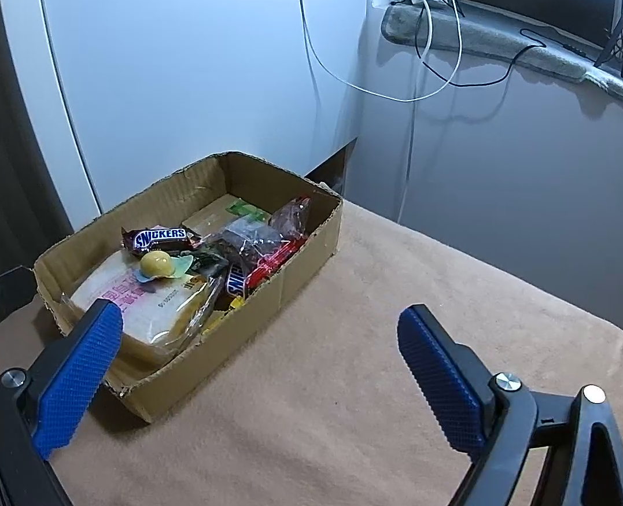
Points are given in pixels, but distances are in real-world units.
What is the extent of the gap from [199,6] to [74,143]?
0.207 meters

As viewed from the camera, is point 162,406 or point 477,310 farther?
point 477,310

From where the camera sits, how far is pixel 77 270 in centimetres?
28.2

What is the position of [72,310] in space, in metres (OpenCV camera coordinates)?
(-0.196, 0.055, 0.248)

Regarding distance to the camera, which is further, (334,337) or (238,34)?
(238,34)

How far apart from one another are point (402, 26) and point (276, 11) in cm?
30.5

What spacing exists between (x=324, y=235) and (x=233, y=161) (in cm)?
15.2

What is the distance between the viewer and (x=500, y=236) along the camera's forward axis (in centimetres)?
73.0

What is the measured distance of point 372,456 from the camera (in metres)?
0.223

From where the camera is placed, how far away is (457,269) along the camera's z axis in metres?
0.353

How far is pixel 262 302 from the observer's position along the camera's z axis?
0.262 m

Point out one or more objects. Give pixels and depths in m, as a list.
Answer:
- tan cloth-covered table [312,390]: 0.259 m
- white cabinet [196,43]: 0.339 m

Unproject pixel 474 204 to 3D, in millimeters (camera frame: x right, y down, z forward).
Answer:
(366, -97, 732)

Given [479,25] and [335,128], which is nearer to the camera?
[479,25]

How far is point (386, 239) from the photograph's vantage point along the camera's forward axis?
38.1cm

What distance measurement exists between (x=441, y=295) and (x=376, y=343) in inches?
3.45

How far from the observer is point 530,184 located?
627 millimetres

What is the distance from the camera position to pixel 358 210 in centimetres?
41.3
